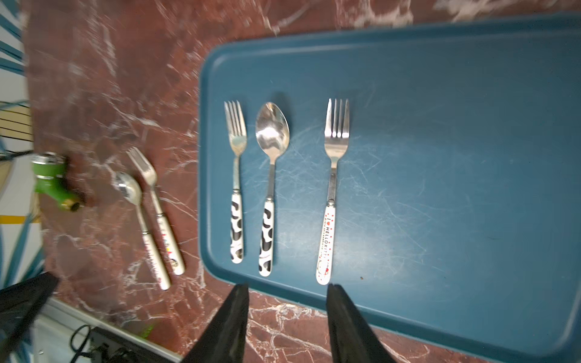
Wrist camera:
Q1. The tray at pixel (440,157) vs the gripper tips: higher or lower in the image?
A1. higher

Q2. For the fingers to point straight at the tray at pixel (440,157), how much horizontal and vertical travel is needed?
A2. 13.8 centimeters to the right, 2.2 centimeters up

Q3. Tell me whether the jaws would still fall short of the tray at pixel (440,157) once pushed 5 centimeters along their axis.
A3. yep

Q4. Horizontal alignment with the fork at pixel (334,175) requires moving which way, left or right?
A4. right

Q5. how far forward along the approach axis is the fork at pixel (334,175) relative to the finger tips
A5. around 13.0 centimeters

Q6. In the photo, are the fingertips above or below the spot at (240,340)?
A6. above

